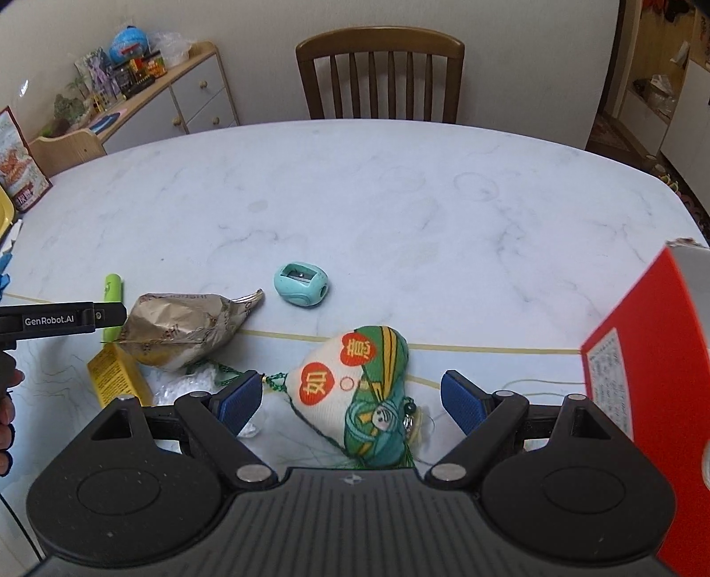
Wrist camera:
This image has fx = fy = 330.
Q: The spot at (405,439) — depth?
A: Depth: 0.171 metres.
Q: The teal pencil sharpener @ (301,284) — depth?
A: Depth: 0.220 metres.
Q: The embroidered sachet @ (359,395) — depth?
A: Depth: 0.154 metres.
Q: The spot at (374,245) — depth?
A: Depth: 0.262 metres.
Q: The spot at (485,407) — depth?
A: Depth: 0.094 metres.
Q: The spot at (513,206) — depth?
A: Depth: 0.278 metres.
